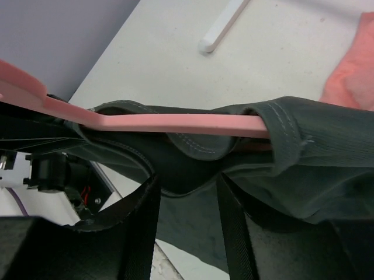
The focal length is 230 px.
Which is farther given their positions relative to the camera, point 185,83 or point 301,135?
point 185,83

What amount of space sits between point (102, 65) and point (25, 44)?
0.186 metres

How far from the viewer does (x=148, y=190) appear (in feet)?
0.369

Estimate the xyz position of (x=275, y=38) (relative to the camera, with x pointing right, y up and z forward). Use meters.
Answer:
(0.167, 0.208, 0.452)

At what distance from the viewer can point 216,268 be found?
1.340 ft

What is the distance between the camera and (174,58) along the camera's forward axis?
551 millimetres

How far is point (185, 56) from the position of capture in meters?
0.537

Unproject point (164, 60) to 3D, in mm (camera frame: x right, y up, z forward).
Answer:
(-67, 205, 563)

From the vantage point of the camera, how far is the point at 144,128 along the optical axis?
0.134 metres

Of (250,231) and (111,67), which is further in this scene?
(111,67)

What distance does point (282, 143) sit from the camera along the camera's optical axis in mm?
121

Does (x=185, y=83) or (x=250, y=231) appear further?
(x=185, y=83)

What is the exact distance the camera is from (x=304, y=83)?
16.22 inches

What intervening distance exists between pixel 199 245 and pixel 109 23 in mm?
656

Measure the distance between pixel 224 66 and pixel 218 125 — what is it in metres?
0.401

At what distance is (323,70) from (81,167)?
55.2cm

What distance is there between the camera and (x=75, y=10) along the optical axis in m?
0.600
